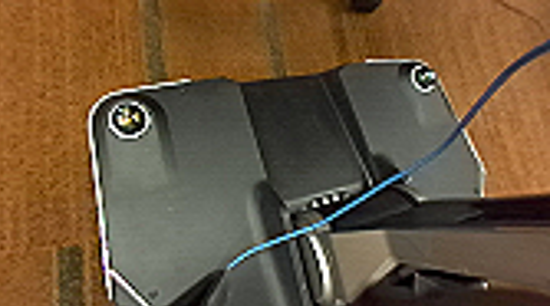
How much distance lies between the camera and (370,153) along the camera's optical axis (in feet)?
1.695

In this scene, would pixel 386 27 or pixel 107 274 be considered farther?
pixel 386 27

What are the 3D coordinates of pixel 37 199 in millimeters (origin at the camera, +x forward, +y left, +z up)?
(607, 486, -95)

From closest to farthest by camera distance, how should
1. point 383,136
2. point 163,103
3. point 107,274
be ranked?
1. point 107,274
2. point 163,103
3. point 383,136

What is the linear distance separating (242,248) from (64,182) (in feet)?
1.488

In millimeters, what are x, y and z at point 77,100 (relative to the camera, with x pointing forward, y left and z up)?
(673, 447, 119)

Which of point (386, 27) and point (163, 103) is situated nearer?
point (163, 103)

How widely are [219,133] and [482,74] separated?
1.059m

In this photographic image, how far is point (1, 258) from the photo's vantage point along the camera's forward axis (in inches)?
22.63

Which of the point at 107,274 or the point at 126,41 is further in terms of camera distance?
the point at 126,41

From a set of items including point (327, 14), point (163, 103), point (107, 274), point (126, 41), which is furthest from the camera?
point (327, 14)

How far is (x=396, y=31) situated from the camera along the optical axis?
99.9 cm

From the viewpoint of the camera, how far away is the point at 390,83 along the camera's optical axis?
22.82 inches

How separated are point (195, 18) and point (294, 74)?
12.00 inches

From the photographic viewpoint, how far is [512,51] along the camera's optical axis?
1.134m

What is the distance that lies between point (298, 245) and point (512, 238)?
0.261m

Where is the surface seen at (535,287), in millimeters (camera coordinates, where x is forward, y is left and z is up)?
(172, -150, -78)

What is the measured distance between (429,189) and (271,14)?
25.40 inches

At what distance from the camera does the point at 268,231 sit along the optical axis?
0.426 meters

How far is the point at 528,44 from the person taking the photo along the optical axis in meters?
1.169

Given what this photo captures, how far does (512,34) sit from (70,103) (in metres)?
1.493

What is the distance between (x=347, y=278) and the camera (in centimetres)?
33.0

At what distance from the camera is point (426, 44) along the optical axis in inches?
40.40
